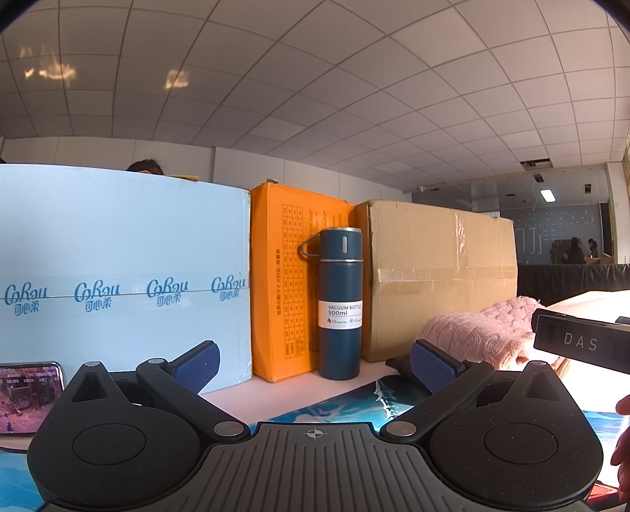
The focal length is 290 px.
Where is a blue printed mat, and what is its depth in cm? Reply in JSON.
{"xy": [354, 402], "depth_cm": 33.6}
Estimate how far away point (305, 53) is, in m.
1.977
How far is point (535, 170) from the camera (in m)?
3.917
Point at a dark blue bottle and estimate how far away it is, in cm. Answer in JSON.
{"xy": [341, 303], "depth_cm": 41.9}
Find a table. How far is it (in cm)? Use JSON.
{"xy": [236, 404], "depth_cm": 33.0}
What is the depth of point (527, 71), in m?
1.669
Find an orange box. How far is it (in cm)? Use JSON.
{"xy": [284, 276], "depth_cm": 42.3}
